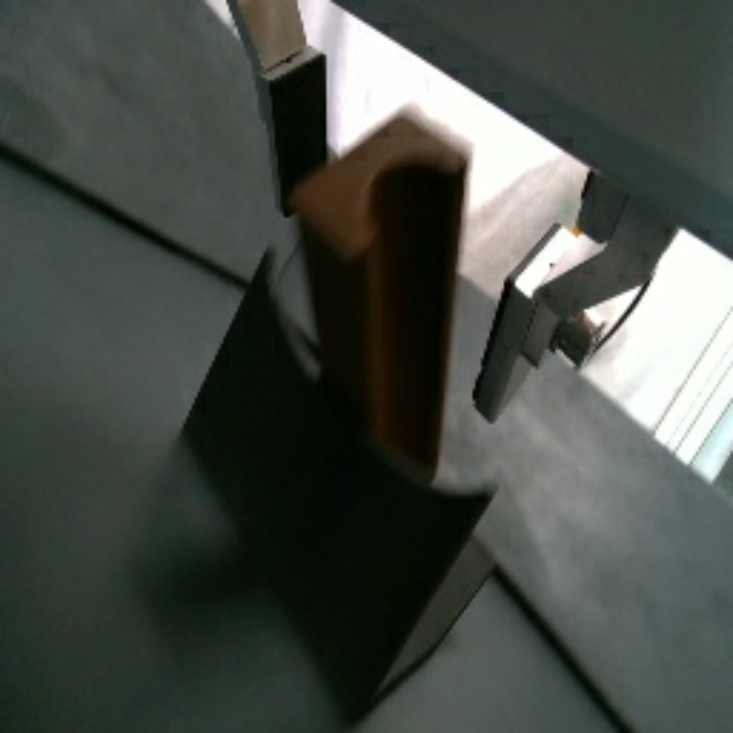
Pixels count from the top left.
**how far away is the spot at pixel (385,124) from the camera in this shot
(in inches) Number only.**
5.4

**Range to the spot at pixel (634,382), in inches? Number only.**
20.2

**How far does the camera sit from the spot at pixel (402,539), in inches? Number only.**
5.7

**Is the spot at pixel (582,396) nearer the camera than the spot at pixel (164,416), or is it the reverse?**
spot at pixel (164,416)

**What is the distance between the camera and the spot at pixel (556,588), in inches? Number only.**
13.1

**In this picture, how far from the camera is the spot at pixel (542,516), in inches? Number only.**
14.3

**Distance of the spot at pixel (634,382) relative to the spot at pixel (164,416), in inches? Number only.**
20.2

